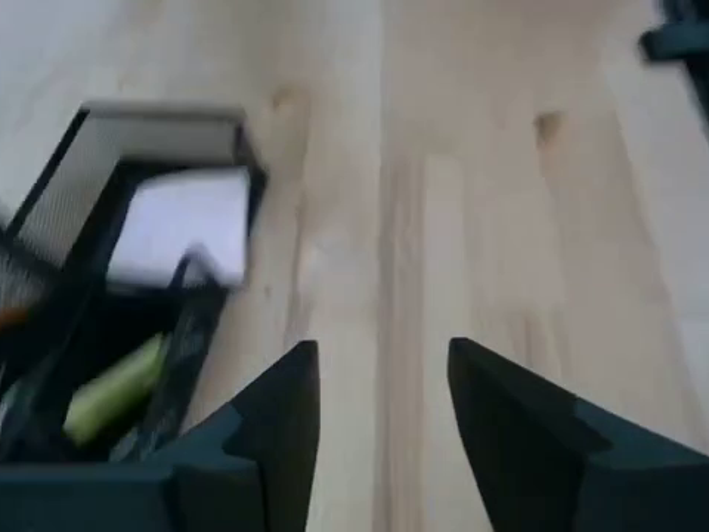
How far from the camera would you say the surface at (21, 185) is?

Roughly 0.318 m from the viewpoint.

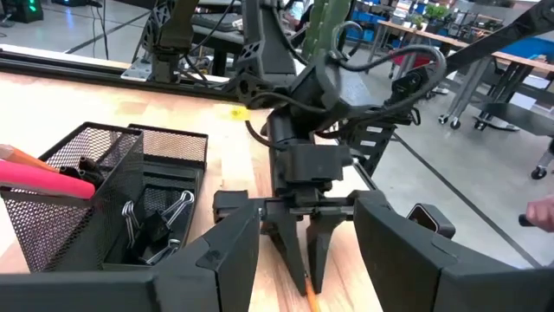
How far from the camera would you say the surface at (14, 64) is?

Roughly 0.531 m from the viewpoint.

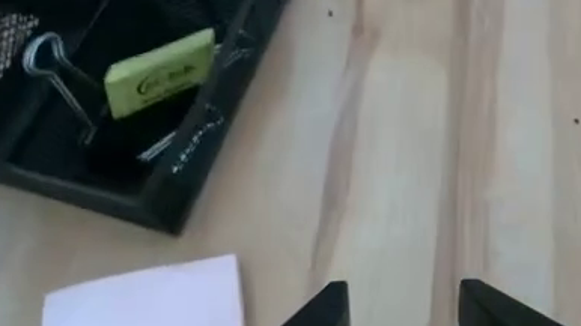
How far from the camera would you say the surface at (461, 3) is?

Roughly 0.237 m from the viewpoint.

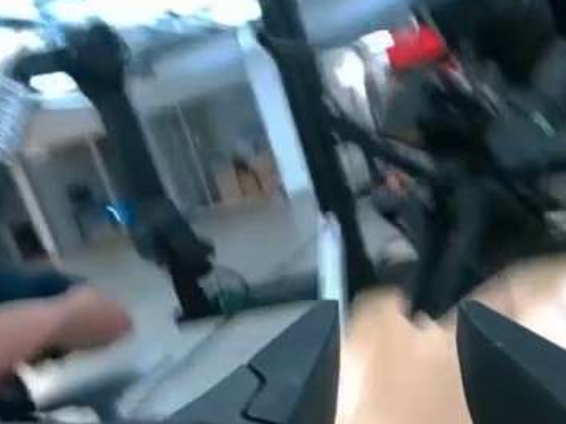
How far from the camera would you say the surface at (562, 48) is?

Roughly 0.319 m from the viewpoint.

